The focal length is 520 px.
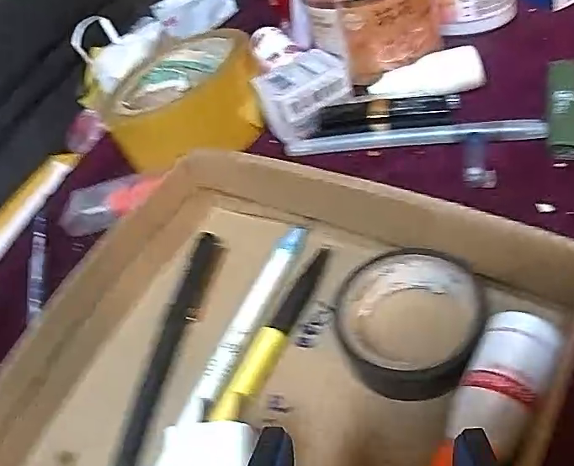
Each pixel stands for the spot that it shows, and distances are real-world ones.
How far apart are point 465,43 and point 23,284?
33.5cm

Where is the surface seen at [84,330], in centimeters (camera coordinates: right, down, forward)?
(-10.1, 4.4, 23.9)

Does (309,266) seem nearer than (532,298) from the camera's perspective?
No

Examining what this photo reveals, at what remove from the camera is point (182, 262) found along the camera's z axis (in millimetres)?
262

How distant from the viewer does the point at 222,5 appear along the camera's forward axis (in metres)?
1.016

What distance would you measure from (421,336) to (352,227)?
0.057m

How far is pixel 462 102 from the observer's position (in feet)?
0.915

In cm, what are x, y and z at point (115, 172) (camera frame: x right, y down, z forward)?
(-12.3, -4.6, 35.6)

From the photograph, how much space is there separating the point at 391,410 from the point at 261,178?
121 mm

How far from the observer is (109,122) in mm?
308

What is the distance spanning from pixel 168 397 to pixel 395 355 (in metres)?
0.097

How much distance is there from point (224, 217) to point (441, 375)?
150 mm

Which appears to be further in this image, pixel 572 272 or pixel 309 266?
pixel 309 266

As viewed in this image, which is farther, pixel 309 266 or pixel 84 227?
pixel 84 227

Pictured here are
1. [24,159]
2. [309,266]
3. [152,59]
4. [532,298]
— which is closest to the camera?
[532,298]

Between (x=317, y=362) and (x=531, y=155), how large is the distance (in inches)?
5.81

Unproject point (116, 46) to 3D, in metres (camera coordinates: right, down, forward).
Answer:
(-0.320, -0.347, 0.877)

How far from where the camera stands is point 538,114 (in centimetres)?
25.3

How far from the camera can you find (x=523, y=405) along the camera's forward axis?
0.135 m

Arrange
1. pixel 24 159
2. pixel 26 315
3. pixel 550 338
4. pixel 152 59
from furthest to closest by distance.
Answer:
pixel 24 159 → pixel 152 59 → pixel 26 315 → pixel 550 338

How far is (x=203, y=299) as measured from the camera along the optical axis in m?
0.238

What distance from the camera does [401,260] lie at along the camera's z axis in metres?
0.194

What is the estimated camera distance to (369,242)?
0.723 ft
